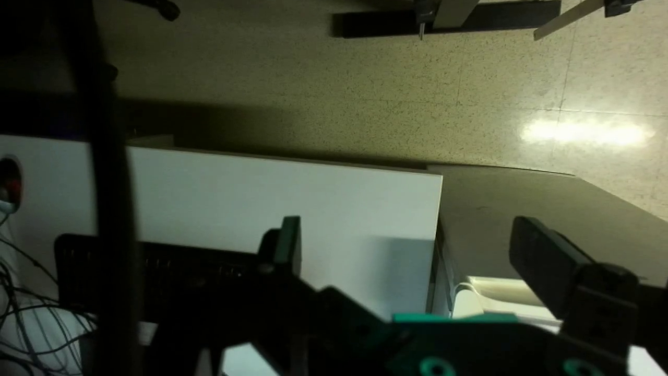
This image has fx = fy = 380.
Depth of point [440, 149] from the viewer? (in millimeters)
1327
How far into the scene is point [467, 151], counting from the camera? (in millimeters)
1311
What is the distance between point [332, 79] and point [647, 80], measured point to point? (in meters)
0.982
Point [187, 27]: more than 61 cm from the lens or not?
yes
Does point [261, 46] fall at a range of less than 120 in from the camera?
yes
